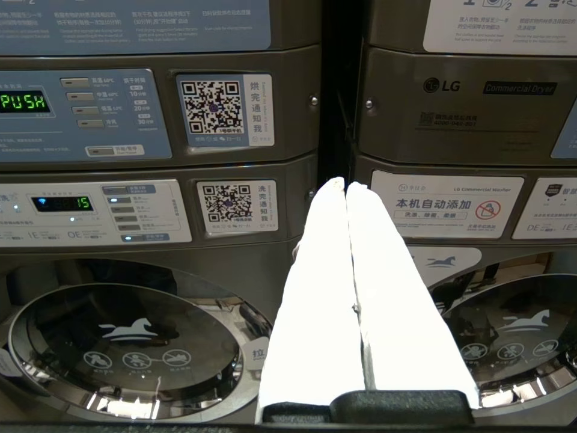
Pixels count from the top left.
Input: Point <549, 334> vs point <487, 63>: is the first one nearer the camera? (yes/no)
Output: no
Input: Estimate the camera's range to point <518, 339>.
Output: 729 millimetres
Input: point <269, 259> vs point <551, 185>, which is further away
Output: point <269, 259>
